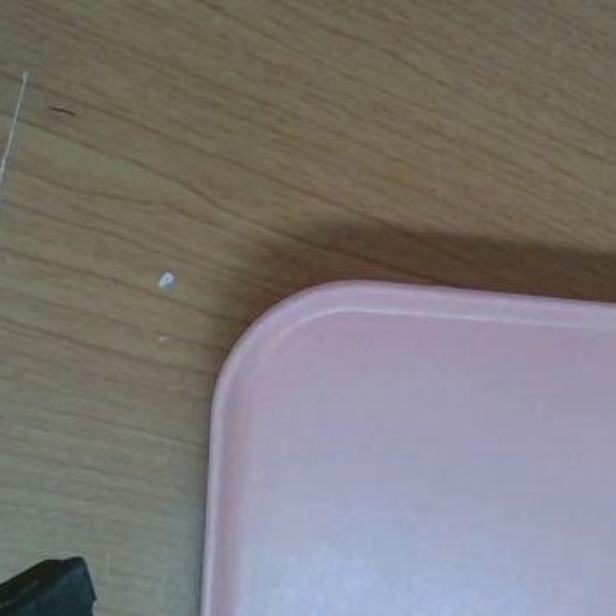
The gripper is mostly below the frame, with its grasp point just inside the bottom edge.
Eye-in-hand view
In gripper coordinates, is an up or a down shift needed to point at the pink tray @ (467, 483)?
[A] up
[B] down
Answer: B
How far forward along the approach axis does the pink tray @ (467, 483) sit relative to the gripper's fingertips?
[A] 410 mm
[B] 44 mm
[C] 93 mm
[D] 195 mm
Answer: C
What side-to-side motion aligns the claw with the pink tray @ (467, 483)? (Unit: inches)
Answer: Right 0.6 in.
